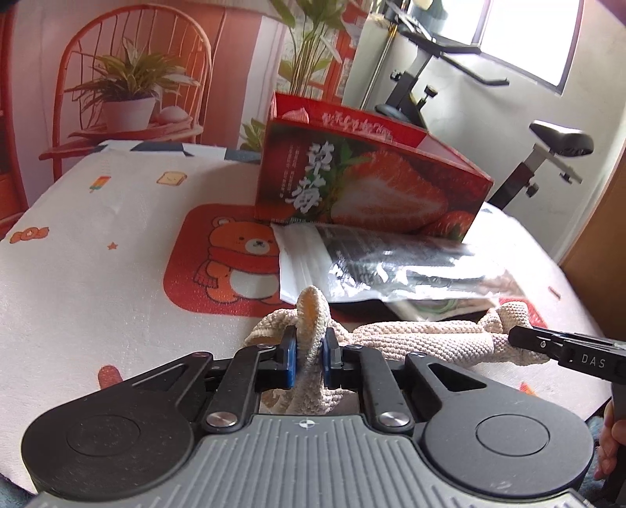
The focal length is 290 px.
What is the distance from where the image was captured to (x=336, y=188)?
33.2 centimetres

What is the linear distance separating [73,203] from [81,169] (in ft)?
0.39

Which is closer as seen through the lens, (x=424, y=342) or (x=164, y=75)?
(x=424, y=342)

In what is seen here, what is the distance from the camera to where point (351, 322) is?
25.8 cm

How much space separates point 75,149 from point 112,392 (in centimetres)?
76.8

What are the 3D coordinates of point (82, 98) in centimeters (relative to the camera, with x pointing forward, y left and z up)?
(44.8, 52.9, 39.0)

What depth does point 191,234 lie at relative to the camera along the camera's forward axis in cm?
30.8

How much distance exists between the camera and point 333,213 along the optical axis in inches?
13.95

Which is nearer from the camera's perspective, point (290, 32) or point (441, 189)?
point (441, 189)

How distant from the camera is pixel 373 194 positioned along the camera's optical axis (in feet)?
1.12

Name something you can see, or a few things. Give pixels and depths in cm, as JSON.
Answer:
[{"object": "strawberry box", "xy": [368, 188], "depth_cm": 33.3}, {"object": "bench", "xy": [98, 266], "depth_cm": 23.7}, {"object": "cream knitted cloth", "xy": [423, 338], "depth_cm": 16.9}]

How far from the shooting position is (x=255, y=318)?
0.24 metres

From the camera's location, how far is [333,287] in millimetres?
248

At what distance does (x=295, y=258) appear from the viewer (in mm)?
281

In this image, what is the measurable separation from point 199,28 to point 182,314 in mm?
709

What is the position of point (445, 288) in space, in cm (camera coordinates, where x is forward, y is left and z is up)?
(26.3, -13.5, -2.4)

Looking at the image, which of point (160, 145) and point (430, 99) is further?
point (430, 99)

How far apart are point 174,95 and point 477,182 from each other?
71.4 centimetres
